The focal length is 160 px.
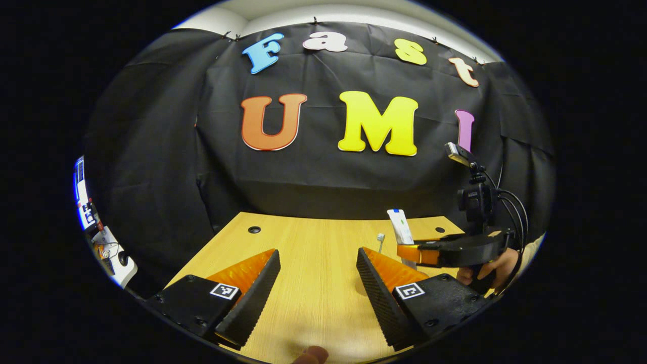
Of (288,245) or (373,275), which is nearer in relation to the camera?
(373,275)

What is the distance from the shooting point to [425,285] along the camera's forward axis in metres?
0.06

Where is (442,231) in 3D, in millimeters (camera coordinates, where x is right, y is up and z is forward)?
(562, -247, 576)

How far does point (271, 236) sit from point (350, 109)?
0.65 meters

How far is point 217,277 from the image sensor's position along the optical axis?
7.7 cm

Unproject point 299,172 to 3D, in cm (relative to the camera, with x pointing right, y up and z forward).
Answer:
(-9.2, 5.9, 65.4)

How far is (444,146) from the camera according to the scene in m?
0.58

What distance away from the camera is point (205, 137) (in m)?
0.56

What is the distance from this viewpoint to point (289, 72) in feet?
1.89

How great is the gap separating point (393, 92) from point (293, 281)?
0.87 metres

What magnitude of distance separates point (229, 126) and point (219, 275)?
0.72 metres

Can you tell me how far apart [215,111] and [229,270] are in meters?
0.76

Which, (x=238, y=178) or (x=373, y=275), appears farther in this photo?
(x=238, y=178)

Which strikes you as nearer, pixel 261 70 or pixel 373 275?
pixel 373 275

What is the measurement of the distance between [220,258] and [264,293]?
1.426ft

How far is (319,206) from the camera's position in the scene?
0.70 metres

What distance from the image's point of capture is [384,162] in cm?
63.5

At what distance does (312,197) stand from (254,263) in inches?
22.85

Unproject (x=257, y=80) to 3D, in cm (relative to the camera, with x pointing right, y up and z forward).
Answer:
(-31.3, 57.2, 57.5)

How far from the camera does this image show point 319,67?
565mm

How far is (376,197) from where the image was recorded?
0.68 m
